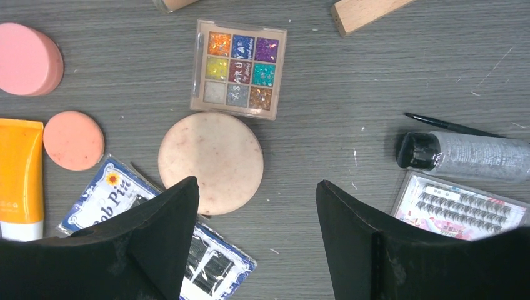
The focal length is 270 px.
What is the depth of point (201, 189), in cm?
23.1
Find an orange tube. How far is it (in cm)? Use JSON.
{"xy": [20, 132], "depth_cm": 22.9}
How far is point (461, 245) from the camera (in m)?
0.04
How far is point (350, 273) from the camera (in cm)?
9.5
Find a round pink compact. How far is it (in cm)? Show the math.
Location: (32, 68)
Endpoints: (31, 29), (31, 95)
Size in pixels = 95 - 29 = 66 px
Actual size: about 5.1 cm
Depth = focal length * actual size / size in pixels = 270 * 5.1 / 66 = 20.9 cm
